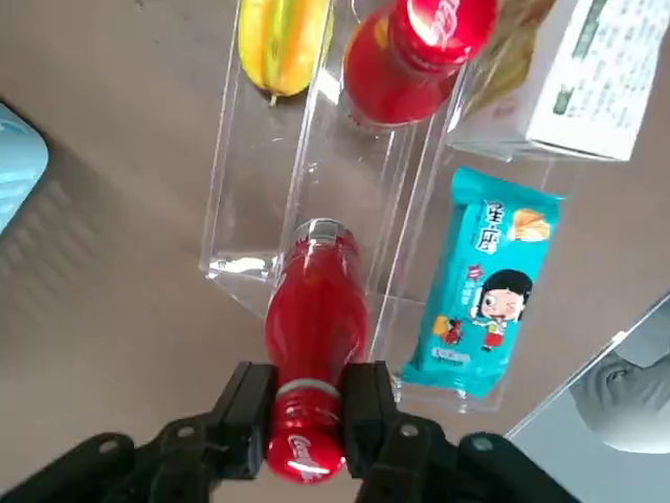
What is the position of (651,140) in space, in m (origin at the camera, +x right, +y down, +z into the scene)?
(0.290, -0.106, 0.372)

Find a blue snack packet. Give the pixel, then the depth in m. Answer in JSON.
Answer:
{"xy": [483, 284], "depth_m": 0.204}

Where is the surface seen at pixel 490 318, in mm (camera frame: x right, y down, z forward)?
(78, 32, 208)

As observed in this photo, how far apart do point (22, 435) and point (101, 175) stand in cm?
30.0

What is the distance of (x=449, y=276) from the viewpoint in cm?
20.3

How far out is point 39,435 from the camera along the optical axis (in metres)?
0.43

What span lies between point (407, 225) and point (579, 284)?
18.6 centimetres

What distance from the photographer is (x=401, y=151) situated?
0.37 m

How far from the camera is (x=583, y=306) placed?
0.41 metres

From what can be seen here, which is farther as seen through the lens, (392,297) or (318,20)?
(392,297)

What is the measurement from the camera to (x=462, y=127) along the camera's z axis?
193 mm

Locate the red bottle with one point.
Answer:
(314, 346)

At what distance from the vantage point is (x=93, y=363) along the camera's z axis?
0.41 metres

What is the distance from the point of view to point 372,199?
379mm

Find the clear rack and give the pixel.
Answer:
[253, 269]

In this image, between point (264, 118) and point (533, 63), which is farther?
point (264, 118)

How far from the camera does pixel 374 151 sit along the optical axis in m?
0.37

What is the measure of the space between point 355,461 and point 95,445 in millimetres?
66

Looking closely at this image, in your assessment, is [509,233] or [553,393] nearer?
[509,233]

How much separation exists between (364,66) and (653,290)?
1.339ft
